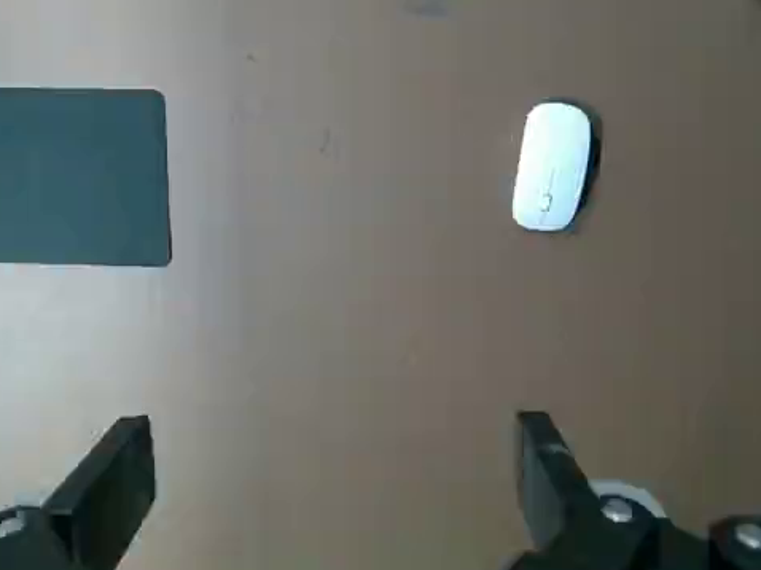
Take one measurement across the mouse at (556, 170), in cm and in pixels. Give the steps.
Actual span ≈ 11.3 cm
Edge pixels: (547, 231), (568, 102)
Span in pixels = √((568 - 547)² + (231 - 102)²) = 131 px
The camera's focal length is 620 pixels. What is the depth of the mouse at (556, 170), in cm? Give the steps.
Depth = focal length × actual span / span in pixels = 620 × 11.3 / 131 = 53.5 cm
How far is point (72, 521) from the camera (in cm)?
10.5
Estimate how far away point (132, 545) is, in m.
0.630
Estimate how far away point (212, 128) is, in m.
0.554
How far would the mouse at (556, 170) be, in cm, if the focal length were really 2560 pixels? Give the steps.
Depth = focal length × actual span / span in pixels = 2560 × 11.3 / 131 = 220.8 cm
